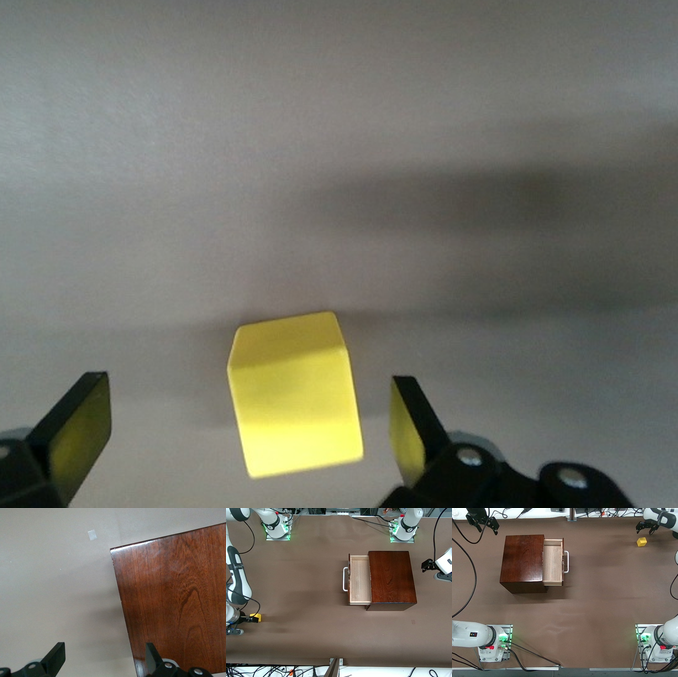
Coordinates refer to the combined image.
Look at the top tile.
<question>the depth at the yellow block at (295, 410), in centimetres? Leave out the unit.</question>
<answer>19.2</answer>
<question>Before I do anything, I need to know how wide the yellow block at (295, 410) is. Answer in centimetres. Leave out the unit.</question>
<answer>4.9</answer>
